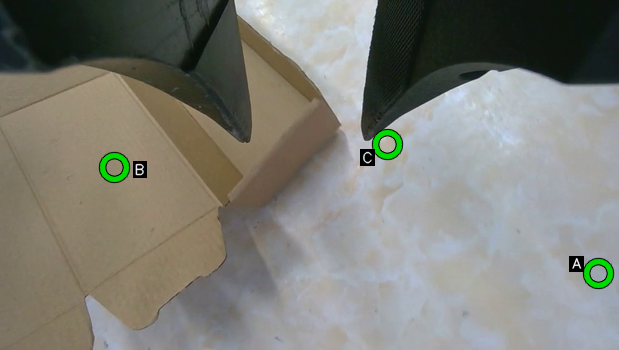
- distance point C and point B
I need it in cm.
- 20.1 centimeters
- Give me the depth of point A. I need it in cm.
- 18.8 centimeters
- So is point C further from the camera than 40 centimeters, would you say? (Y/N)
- N
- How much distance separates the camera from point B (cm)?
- 22.3 centimeters
